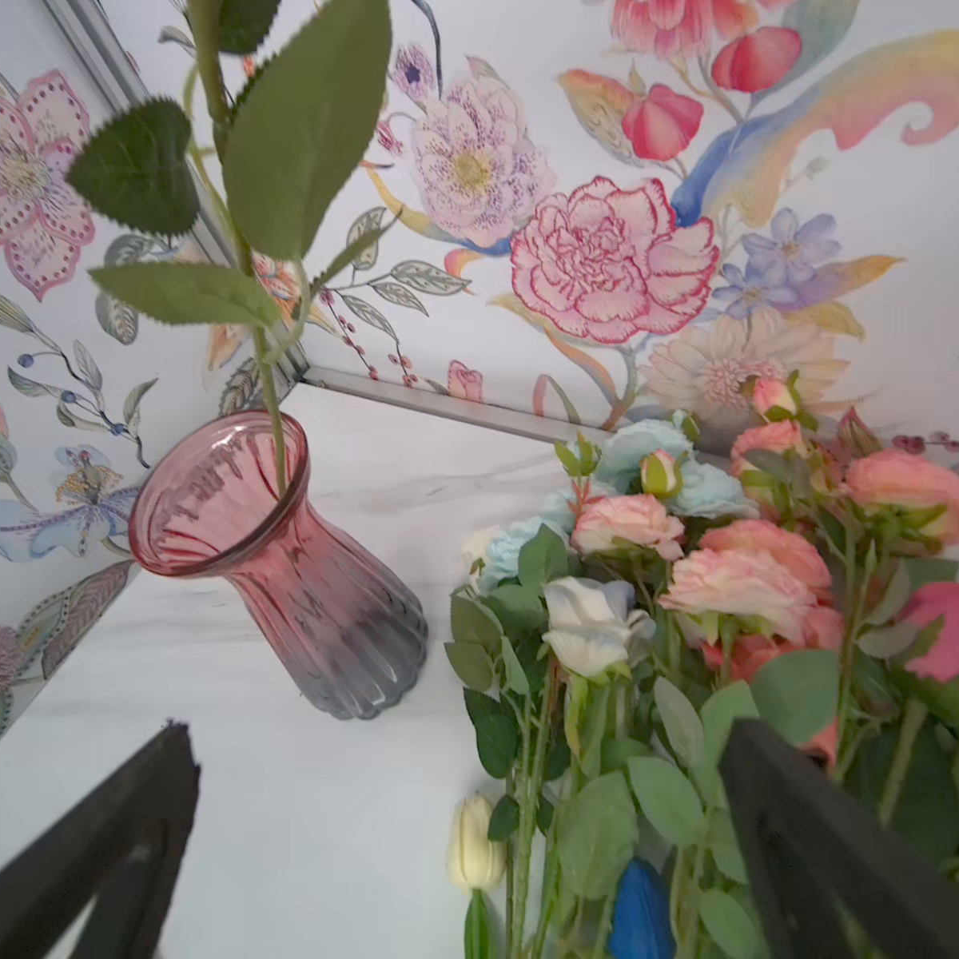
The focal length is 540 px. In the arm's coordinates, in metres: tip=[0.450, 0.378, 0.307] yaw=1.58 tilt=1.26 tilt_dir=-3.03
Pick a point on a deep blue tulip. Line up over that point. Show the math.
Deep blue tulip: at (642, 913)
Spot straight below the gripper: (600, 935)
Offset right in the picture ≈ 0.022 m
Offset up in the picture ≈ 0.007 m
Picture right, in the arm's axes = (cos(yaw), sin(yaw)) = (cos(1.58), sin(1.58)) = (-0.009, 1.000)
Picture up, in the arm's axes = (-sin(yaw), cos(yaw)) = (-1.000, -0.009)
Move = offset right × picture right + offset up × picture up = 0.022 × (-0.009, 1.000) + 0.007 × (-1.000, -0.009) = (-0.007, 0.022) m
Goal = tip + move = (0.450, 0.378) + (-0.007, 0.022) = (0.443, 0.400) m
Length of the move = √((-0.007)² + 0.022²) = 0.023 m
Lined up before moving (within 0.02 m)? 0.023 ≥ 0.02, so no
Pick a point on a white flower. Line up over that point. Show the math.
White flower: at (594, 634)
Spot straight below the gripper: (600, 935)
Offset right in the picture ≈ 0.022 m
Offset up in the picture ≈ 0.113 m
Picture right, in the arm's axes = (cos(yaw), sin(yaw)) = (cos(1.58), sin(1.58)) = (-0.009, 1.000)
Picture up, in the arm's axes = (-sin(yaw), cos(yaw)) = (-1.000, -0.009)
Move = offset right × picture right + offset up × picture up = 0.022 × (-0.009, 1.000) + 0.113 × (-1.000, -0.009) = (-0.113, 0.021) m
Goal = tip + move = (0.450, 0.378) + (-0.113, 0.021) = (0.337, 0.399) m
Length of the move = √((-0.113)² + 0.021²) = 0.115 m
Lined up before moving (within 0.02 m)? 0.115 ≥ 0.02, so no
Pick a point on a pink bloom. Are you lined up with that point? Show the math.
Pink bloom: at (610, 271)
Spot straight below the gripper: (600, 935)
Offset right in the picture ≈ 0.078 m
Offset up in the picture ≈ 0.337 m
Picture right, in the arm's axes = (cos(yaw), sin(yaw)) = (cos(1.58), sin(1.58)) = (-0.009, 1.000)
Picture up, in the arm's axes = (-sin(yaw), cos(yaw)) = (-1.000, -0.009)
Move = offset right × picture right + offset up × picture up = 0.078 × (-0.009, 1.000) + 0.337 × (-1.000, -0.009) = (-0.338, 0.075) m
Goal = tip + move = (0.450, 0.378) + (-0.338, 0.075) = (0.112, 0.453) m
Length of the move = √((-0.338)² + 0.075²) = 0.346 m
Lined up (within 0.02 m)? 0.346 ≥ 0.02, so no
